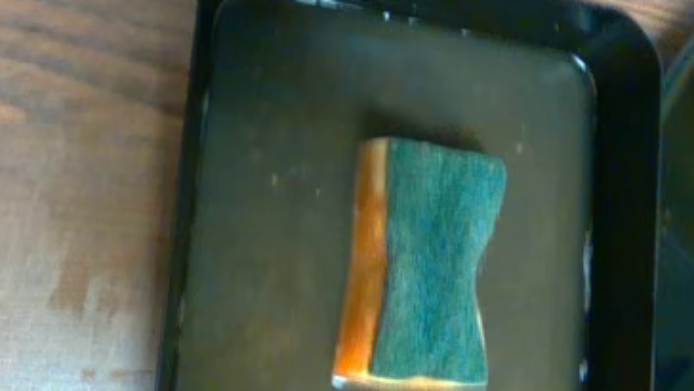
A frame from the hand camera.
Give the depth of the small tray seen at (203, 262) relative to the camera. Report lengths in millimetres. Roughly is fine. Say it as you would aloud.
Two hundred twenty-nine millimetres.
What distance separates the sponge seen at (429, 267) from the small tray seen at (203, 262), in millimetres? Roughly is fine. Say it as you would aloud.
Eighty-four millimetres.
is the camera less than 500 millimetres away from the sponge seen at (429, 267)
Yes.
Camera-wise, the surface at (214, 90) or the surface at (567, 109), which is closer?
The surface at (214, 90).
